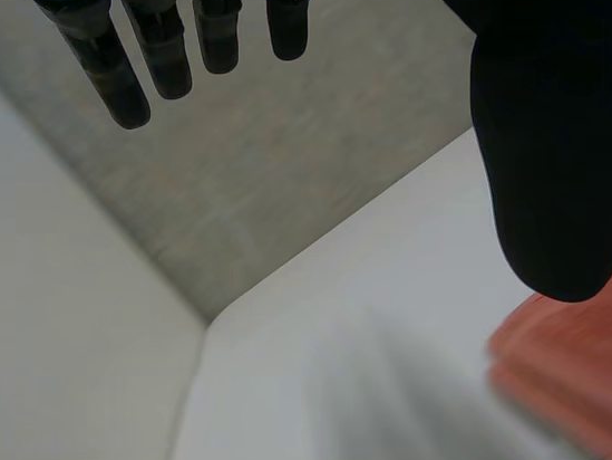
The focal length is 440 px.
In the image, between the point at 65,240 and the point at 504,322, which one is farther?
the point at 65,240

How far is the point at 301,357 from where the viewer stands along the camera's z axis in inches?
16.64

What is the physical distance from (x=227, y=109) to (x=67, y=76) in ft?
0.748

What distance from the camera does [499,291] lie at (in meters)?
0.321

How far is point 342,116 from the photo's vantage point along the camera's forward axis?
0.659 metres

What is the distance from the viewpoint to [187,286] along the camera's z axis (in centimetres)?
70.4

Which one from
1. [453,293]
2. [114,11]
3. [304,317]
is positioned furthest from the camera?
[114,11]

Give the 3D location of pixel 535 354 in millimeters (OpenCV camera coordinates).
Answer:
(135, 73, 259)

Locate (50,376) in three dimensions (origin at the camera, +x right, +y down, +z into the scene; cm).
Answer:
(-21.7, 12.5, 37.0)

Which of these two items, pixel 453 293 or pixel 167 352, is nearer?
pixel 453 293

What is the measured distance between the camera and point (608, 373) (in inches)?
8.88

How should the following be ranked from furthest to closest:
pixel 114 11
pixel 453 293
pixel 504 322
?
pixel 114 11 → pixel 453 293 → pixel 504 322

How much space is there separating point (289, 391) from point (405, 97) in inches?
18.45

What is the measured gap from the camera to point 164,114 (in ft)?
2.072

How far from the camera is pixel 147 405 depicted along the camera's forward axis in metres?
0.451

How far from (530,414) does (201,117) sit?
0.554 m

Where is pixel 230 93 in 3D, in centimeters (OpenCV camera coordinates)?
(-11.1, -20.0, 63.3)

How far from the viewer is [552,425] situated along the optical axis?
8.77 inches

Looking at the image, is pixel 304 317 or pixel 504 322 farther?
pixel 304 317

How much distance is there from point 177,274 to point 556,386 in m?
0.573

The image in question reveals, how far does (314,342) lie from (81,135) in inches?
18.13

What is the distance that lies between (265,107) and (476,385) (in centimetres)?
49.4

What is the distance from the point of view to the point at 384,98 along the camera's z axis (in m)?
0.658
